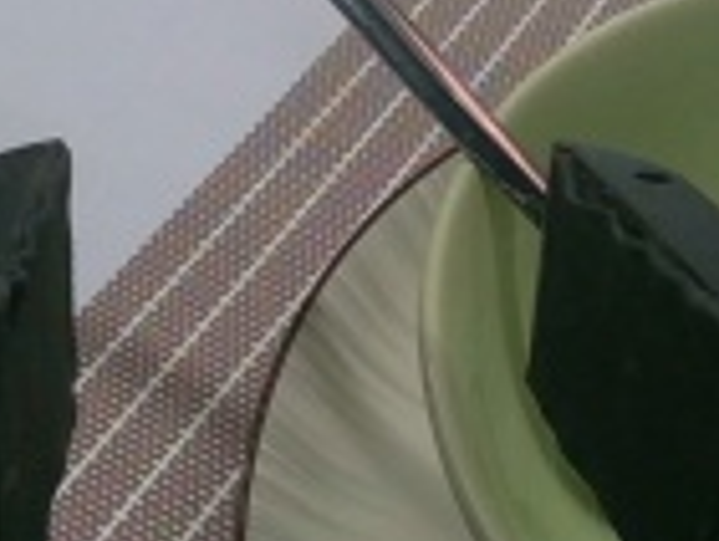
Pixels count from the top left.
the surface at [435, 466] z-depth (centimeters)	18.5
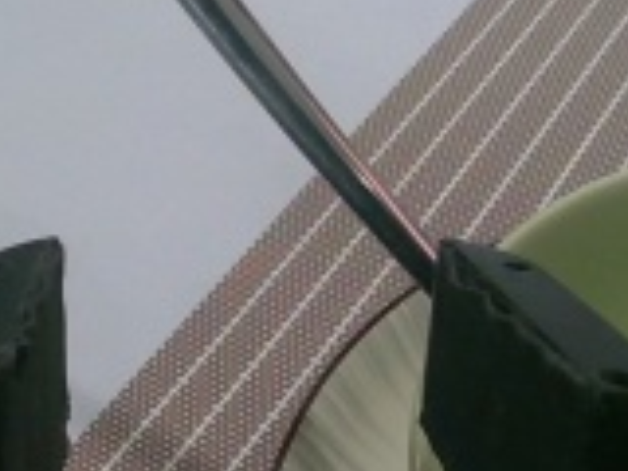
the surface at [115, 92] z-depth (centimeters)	30.7
